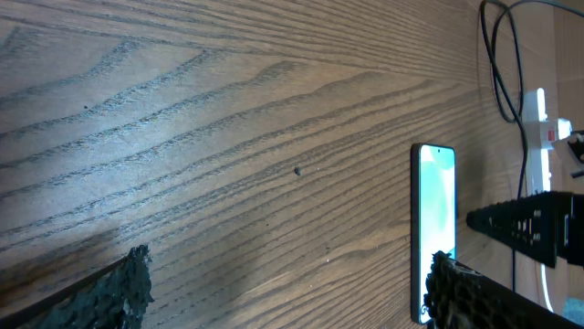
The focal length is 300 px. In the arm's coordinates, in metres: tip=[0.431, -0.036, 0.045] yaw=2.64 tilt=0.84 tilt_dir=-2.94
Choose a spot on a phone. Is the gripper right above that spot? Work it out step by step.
Phone: at (432, 156)
Spot straight below the gripper: (211, 240)
Offset right in the image ≈ 0.209 m
Offset up in the image ≈ 0.051 m
Image right, in the arm's axes = (cos(yaw), sin(yaw)) = (cos(2.64), sin(2.64)) = (-0.877, 0.481)
Image up, in the arm's axes = (-sin(yaw), cos(yaw)) = (-0.481, -0.877)
Move = offset right × image right + offset up × image up = 0.209 × (-0.877, 0.481) + 0.051 × (-0.481, -0.877) = (-0.208, 0.056) m
New position = tip + move = (0.431, -0.036) + (-0.208, 0.056) = (0.223, 0.020) m
Length of the move = √((-0.208)² + 0.056²) = 0.215 m
Lined up (within 0.02 m)? 0.215 ≥ 0.02, so no
